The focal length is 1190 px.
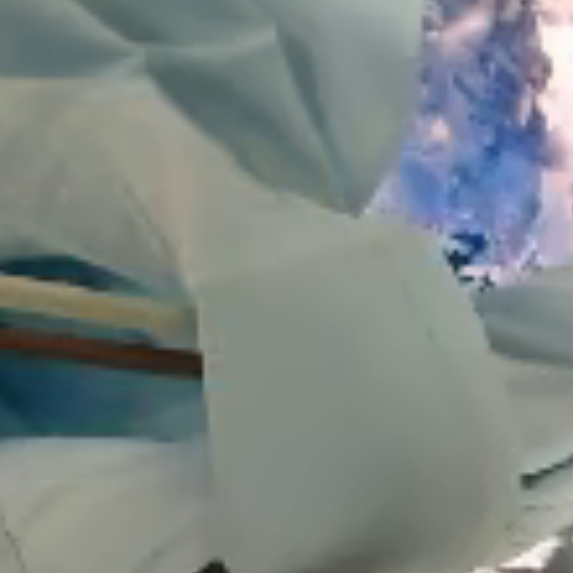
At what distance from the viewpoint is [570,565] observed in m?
0.63

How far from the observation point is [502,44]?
62.1cm

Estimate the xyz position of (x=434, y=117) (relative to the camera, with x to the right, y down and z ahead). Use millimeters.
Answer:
(72, -82, 608)

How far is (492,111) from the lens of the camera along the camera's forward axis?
0.62 meters

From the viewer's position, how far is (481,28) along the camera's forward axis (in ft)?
2.02

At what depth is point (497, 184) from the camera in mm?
621

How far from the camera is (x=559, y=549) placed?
627 millimetres

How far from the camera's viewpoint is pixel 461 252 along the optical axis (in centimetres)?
61.3

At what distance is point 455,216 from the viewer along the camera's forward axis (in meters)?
0.61

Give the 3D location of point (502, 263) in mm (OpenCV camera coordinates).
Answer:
(108, -11, 621)

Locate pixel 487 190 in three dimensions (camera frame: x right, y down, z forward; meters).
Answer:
(0.099, -0.047, 0.619)

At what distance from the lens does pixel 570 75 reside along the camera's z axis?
635mm
